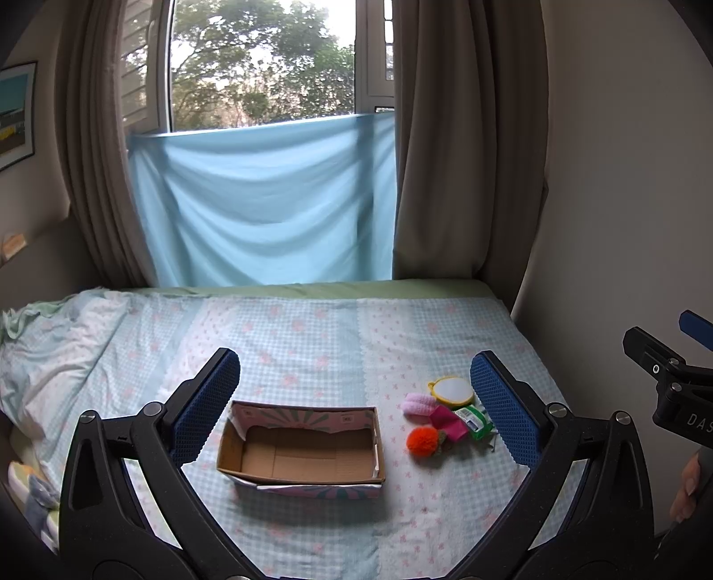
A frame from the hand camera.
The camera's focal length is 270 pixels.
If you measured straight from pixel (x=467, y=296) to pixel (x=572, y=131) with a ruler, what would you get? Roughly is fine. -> about 69 cm
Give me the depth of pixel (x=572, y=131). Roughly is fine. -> about 53 cm
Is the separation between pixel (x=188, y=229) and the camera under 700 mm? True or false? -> false
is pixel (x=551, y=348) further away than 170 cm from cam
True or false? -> false
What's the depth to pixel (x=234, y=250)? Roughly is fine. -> about 107 cm
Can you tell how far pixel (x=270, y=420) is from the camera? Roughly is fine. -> about 52 cm
